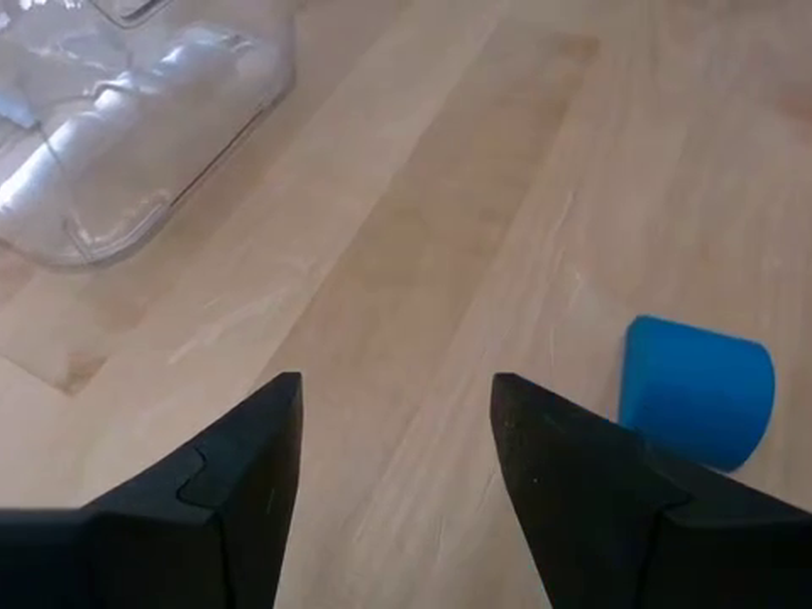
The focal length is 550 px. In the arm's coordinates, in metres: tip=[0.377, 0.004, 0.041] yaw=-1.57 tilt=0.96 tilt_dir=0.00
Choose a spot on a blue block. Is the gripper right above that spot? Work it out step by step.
Blue block: at (697, 383)
Going straight down, the gripper lands at: (381, 481)
Gap right in the image ≈ 0.081 m
Gap up in the image ≈ 0.018 m
Image right, in the arm's axes = (cos(yaw), sin(yaw)) = (cos(-1.57), sin(-1.57)) = (0.001, -1.000)
Image up, in the arm's axes = (-sin(yaw), cos(yaw)) = (1.000, 0.001)
Move = gap right · image right + gap up · image up = 0.081 · (0.001, -1.000) + 0.018 · (1.000, 0.001) = (0.018, -0.081) m
New position = tip + move = (0.377, 0.004) + (0.018, -0.081) = (0.395, -0.077) m
Length of the move = √(0.018² + (-0.081)²) = 0.083 m
Lined up (within 0.02 m)? 0.083 ≥ 0.02, so no
